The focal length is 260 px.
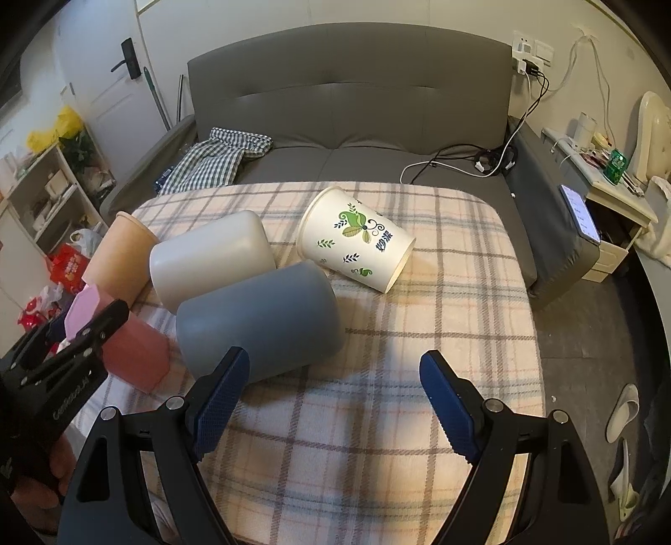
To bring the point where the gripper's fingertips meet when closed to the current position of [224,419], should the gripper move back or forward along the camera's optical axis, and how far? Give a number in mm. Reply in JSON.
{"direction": "back", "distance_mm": 49}

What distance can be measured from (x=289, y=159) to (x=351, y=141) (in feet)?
0.71

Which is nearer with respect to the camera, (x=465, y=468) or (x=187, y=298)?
(x=465, y=468)

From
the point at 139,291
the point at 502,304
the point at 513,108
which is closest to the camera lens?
the point at 502,304

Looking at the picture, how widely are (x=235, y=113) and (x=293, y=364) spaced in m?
0.97

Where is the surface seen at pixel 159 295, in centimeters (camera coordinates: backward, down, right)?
(-17.8, 1.2, -14.5)

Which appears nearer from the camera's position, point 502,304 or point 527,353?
point 527,353

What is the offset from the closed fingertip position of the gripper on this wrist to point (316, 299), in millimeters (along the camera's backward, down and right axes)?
(-22, -26, -12)

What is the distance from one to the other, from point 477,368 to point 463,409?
0.13 m

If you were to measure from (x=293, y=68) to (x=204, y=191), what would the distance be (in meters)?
0.62

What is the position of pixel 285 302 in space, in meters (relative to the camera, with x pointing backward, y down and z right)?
(-0.150, 0.012, -0.029)

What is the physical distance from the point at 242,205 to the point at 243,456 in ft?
0.95

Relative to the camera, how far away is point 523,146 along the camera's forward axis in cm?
52.8

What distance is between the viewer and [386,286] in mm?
195

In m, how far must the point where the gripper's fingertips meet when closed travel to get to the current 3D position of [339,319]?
0.03

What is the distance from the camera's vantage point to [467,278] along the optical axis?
22.4 cm

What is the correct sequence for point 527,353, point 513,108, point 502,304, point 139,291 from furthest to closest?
point 513,108
point 139,291
point 502,304
point 527,353

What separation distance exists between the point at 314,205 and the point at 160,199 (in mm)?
350

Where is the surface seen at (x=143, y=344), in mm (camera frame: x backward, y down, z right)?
(-168, 53, -160)

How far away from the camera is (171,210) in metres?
0.34

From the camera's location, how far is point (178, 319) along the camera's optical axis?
14.2 cm

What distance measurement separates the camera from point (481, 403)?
0.232 ft

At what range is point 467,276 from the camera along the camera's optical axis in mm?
225

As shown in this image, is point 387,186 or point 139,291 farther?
point 387,186

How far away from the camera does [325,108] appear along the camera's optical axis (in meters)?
0.71

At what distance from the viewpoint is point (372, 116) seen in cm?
69.8

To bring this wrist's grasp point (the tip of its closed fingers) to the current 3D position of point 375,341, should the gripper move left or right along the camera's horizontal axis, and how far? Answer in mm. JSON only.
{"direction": "right", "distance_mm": 31}
